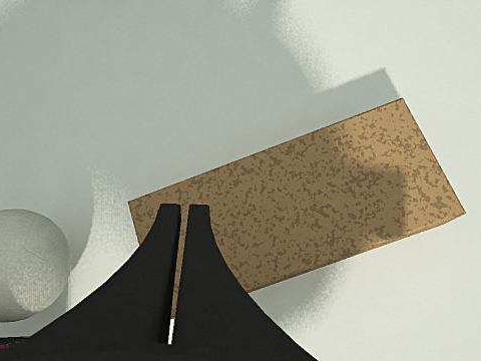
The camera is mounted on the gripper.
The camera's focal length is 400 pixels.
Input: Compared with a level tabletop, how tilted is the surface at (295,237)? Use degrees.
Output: 0 degrees
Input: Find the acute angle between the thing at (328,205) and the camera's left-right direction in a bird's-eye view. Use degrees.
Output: 19 degrees
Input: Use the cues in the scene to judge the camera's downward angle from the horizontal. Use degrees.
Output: 73 degrees
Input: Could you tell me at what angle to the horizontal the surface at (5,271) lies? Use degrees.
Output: 35 degrees
